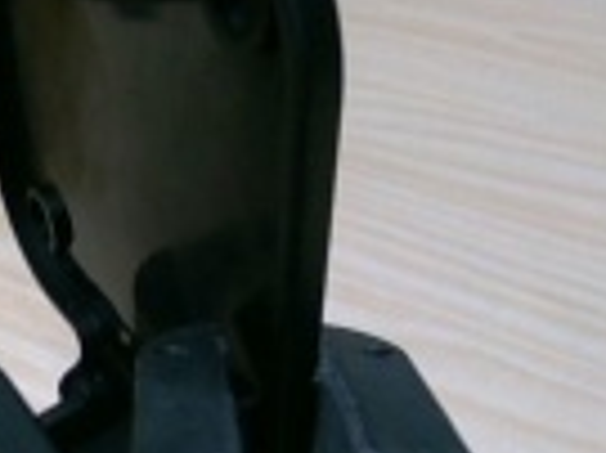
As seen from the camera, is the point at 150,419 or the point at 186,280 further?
the point at 186,280

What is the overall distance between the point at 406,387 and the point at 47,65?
0.075 meters

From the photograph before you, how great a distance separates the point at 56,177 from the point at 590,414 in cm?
14.9

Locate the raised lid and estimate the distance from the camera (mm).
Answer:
(172, 96), 100 mm

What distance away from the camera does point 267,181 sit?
88mm

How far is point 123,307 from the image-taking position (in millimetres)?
143

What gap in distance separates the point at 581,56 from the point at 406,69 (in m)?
0.063

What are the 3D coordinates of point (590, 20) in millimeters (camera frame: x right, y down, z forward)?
(107, -77, 401)

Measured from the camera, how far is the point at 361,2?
0.424m

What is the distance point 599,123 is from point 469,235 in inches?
2.97

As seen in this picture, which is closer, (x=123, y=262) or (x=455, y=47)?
(x=123, y=262)

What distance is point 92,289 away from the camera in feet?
0.517

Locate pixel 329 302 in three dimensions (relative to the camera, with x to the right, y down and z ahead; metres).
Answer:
(0.007, 0.022, 0.279)

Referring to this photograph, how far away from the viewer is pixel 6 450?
12.4cm

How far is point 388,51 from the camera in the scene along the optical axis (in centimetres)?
39.1

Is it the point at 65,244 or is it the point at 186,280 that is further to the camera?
the point at 65,244

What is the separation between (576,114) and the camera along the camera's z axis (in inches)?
13.74

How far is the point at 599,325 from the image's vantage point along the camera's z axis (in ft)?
0.879
